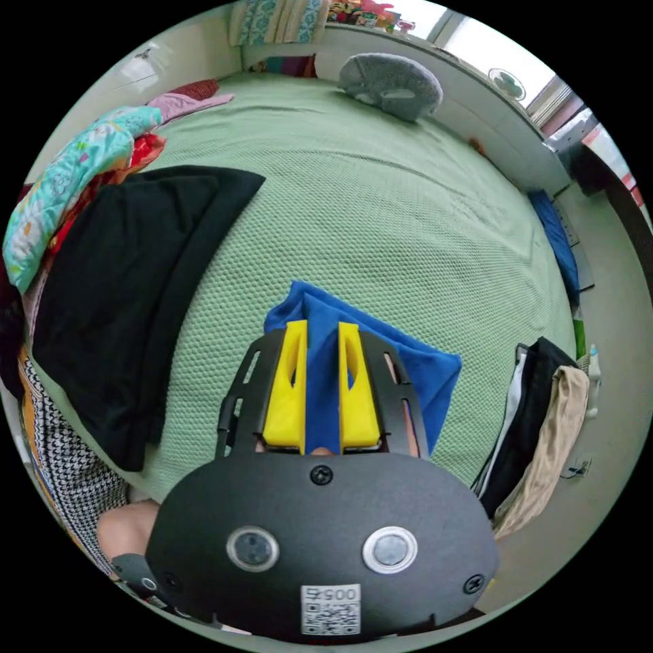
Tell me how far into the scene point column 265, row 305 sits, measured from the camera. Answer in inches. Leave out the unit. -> 8.5
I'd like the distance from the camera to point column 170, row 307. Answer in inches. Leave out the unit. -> 6.6
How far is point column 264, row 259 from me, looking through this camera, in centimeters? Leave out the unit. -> 22.6
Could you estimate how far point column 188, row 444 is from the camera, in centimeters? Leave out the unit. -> 17.6
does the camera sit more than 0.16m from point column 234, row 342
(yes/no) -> Yes
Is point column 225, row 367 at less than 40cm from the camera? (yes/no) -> Yes
